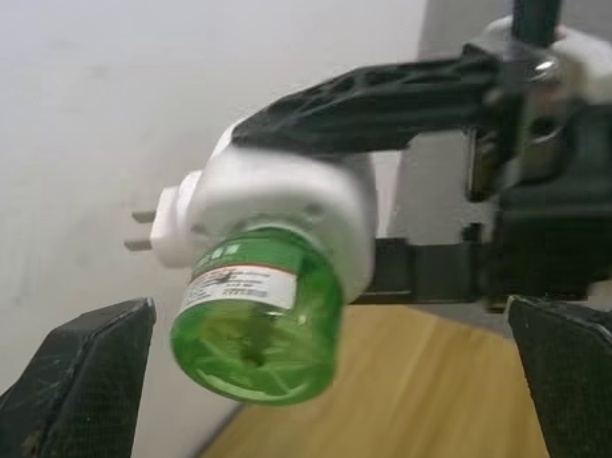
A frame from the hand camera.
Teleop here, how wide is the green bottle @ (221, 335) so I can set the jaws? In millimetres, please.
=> 36 millimetres.
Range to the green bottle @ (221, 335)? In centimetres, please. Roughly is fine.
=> 12 centimetres.
